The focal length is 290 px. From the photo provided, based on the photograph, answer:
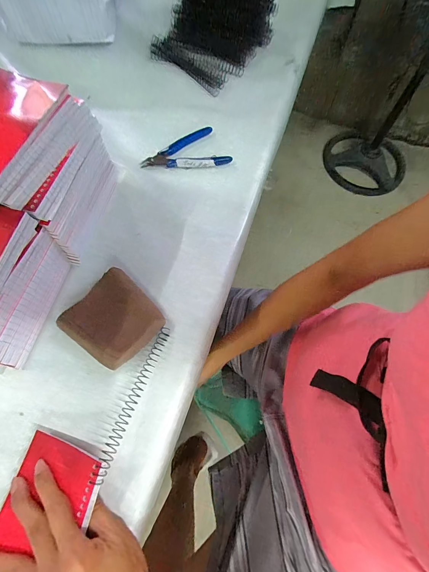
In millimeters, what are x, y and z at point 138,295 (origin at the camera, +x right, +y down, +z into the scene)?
(-86, 11, 327)

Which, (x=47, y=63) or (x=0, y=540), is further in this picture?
(x=47, y=63)

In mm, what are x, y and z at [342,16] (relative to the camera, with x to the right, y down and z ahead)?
(302, -637, 679)

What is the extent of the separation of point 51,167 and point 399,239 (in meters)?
0.35

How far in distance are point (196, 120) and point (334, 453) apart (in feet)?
1.60

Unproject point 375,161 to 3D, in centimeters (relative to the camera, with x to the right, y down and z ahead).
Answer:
(88.7, -68.7, 158.9)

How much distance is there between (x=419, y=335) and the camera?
0.24 metres

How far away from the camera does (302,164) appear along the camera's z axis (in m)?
1.35

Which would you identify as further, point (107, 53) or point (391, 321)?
point (107, 53)

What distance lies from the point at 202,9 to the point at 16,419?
0.65 m

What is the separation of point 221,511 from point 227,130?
23.33 inches

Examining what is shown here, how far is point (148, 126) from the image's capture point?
1.474ft

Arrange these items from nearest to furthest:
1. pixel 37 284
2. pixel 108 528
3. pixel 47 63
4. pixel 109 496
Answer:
pixel 108 528 < pixel 109 496 < pixel 37 284 < pixel 47 63

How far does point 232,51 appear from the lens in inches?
20.17

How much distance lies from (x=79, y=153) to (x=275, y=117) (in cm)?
32.8

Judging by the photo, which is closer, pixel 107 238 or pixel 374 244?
pixel 374 244

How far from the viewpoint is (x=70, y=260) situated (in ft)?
1.12

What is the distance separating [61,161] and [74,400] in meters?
0.24

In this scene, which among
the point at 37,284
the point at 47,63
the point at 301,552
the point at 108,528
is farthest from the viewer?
the point at 47,63

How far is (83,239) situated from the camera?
364 mm

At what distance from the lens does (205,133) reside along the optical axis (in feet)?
1.44

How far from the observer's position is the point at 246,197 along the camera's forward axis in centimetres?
40.0

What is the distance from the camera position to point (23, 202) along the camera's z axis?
0.27 m
